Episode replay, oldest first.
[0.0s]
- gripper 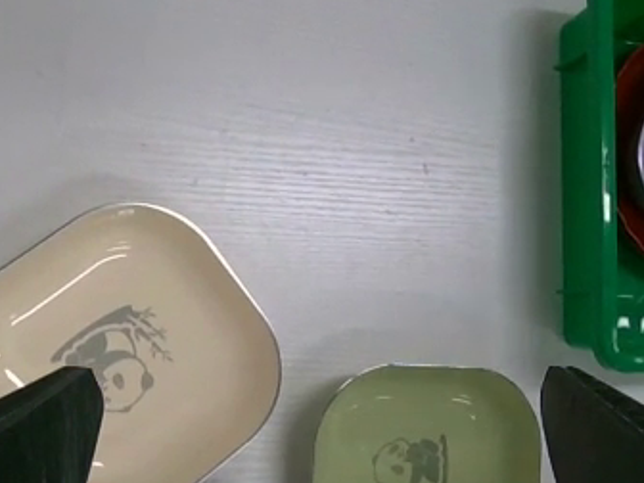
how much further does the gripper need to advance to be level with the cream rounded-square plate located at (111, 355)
148 millimetres
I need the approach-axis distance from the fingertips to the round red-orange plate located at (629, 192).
264 millimetres
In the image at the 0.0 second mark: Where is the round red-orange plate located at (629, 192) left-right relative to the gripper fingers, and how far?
right by 184 millimetres
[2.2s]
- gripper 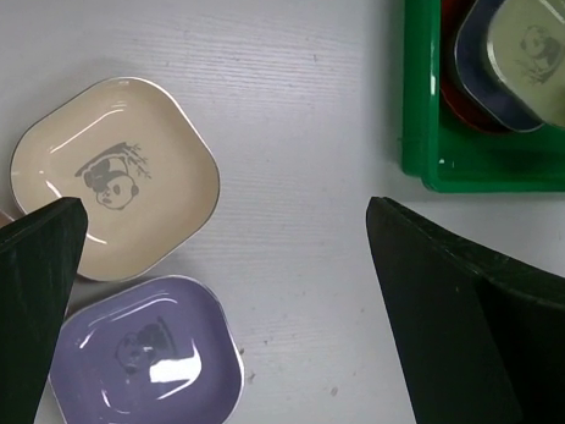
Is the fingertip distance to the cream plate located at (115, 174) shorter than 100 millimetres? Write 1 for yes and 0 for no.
0
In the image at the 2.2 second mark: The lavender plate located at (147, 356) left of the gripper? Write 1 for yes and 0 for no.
1
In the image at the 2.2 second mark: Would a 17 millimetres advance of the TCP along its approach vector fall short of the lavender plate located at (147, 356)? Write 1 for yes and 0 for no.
1
